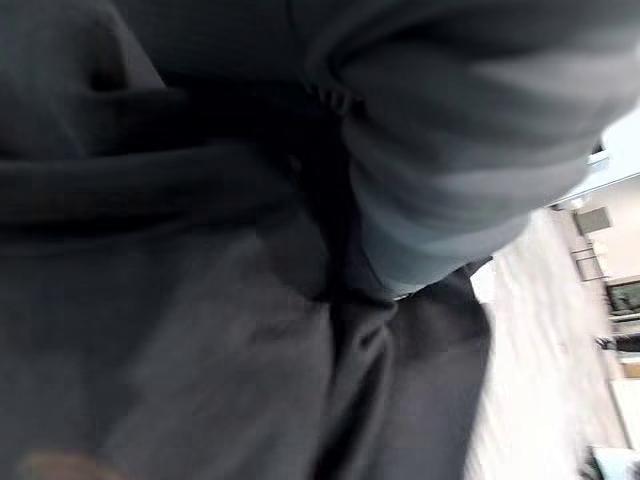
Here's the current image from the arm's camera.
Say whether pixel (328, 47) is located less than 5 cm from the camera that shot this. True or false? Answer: false
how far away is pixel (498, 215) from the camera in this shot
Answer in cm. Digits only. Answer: 9.3
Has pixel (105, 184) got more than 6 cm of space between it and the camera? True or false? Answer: true
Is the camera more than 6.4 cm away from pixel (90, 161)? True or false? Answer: true
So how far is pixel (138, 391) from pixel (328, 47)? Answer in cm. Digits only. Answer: 13.0
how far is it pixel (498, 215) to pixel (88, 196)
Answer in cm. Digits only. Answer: 13.1
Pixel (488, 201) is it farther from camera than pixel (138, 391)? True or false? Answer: false
